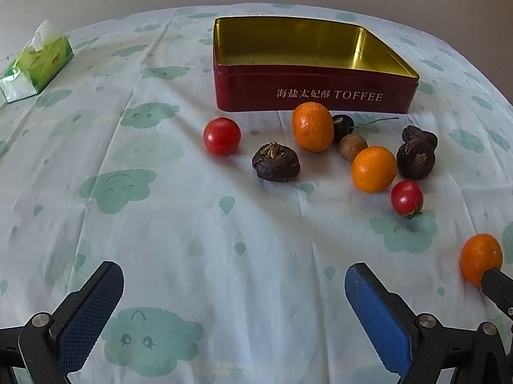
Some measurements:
I'm about to grab the dark brown wrinkled fruit at x=275, y=163. How wide is it? Tell me briefly.
=> Somewhere near 1.4 inches.
Based on this photo, what's the distance between the dark brown wrinkled fruit at x=275, y=163 and the green tissue pack at x=43, y=57? Tell me briefly.
=> About 16.9 inches, straight-line.
Tell which is farther away: the green tissue pack or the dark brown wrinkled fruit at x=275, y=163. Answer in a sentence.
=> The green tissue pack is deeper.
